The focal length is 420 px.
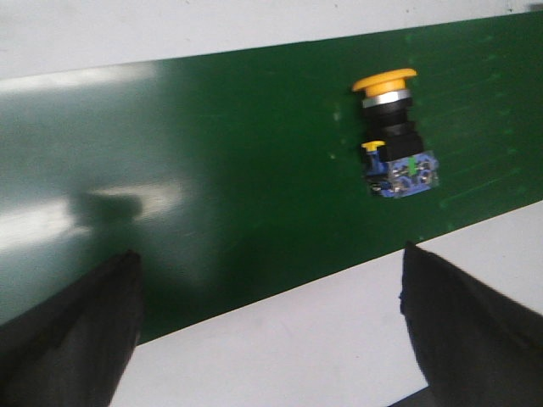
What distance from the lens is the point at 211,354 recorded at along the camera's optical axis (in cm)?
29.2

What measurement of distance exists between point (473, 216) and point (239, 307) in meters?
0.176

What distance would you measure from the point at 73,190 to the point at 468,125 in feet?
0.833

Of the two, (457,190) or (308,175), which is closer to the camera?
(308,175)

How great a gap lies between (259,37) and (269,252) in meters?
0.156

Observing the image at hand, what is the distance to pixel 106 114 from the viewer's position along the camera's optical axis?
21.2 centimetres

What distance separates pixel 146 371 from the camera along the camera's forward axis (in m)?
0.277

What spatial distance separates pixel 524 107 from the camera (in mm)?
314

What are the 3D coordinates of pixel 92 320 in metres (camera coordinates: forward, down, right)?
(0.089, 0.028, -0.038)

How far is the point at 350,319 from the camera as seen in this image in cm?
33.1

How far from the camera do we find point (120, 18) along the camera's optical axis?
26.8 cm

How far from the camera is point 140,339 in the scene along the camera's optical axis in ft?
0.702

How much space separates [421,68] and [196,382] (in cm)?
26.1

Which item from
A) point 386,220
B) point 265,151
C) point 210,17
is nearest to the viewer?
point 265,151

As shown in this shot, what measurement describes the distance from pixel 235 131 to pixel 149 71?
0.178 ft

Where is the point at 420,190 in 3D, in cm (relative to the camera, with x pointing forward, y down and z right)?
(25.7, 0.2, 9.1)

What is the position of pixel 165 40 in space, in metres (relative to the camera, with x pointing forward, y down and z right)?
(0.277, -0.096, -0.070)

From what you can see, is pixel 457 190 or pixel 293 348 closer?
pixel 457 190

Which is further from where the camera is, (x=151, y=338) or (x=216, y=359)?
(x=216, y=359)

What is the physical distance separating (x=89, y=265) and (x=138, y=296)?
107mm

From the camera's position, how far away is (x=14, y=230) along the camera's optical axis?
197 millimetres

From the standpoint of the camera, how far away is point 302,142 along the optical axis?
0.248m

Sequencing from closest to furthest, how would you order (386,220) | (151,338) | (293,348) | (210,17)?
(151,338) < (386,220) < (210,17) < (293,348)
